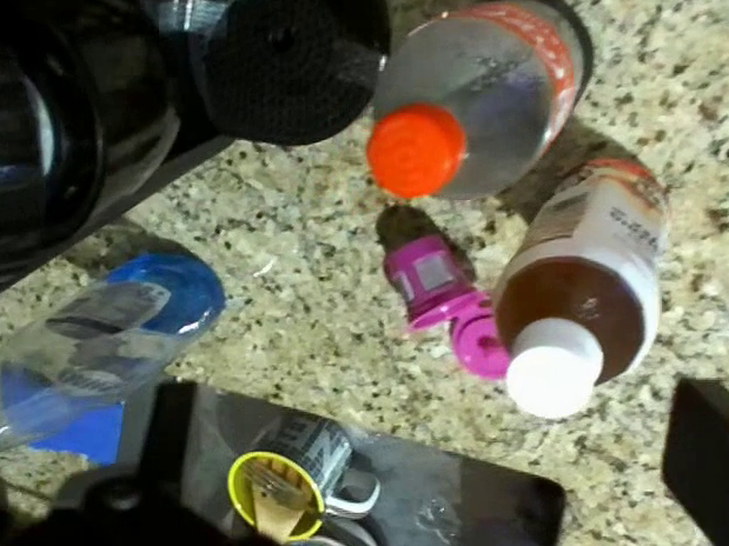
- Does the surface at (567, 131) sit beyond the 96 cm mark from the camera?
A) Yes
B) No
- B
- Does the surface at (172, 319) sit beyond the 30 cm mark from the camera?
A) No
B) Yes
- B
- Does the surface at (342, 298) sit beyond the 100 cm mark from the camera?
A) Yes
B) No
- B
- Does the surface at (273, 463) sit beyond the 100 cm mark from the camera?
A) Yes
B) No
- B
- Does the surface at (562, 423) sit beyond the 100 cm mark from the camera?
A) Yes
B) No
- B
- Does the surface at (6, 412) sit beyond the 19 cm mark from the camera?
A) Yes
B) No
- A
